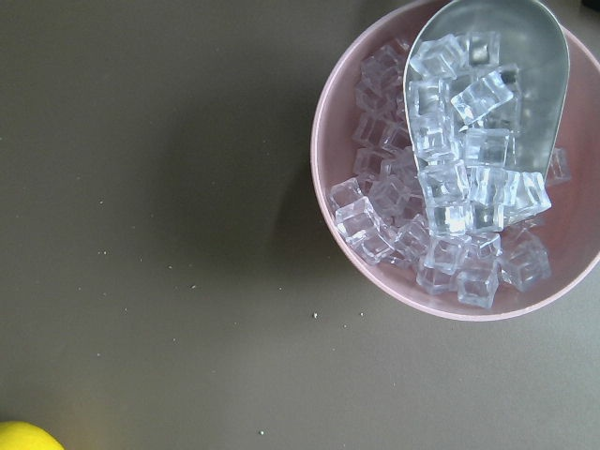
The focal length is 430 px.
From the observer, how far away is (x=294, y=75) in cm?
35.6

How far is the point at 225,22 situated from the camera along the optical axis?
0.35m

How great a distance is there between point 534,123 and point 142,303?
30.6cm

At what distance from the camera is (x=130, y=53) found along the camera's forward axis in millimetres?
347

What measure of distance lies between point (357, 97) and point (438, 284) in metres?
0.14

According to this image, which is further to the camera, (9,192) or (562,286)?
(9,192)

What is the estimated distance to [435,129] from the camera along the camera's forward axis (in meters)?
0.27

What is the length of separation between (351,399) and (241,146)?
222 mm

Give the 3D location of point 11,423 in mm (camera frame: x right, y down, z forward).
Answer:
(-208, 144, 310)

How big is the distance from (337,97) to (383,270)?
4.73 inches

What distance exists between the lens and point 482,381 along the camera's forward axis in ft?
1.17

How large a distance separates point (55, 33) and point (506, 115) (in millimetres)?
342

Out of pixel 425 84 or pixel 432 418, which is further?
pixel 432 418

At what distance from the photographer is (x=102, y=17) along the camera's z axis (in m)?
0.35

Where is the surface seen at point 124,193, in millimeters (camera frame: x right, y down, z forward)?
(-139, -24, 342)

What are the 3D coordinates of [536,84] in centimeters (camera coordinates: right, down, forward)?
(14.6, -8.6, 26.7)

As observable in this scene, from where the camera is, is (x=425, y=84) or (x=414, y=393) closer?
(x=425, y=84)

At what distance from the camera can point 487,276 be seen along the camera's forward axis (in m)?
0.27

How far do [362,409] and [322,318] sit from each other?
7.9 centimetres

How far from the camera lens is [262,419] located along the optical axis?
13.43 inches

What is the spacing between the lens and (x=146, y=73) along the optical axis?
0.35 m
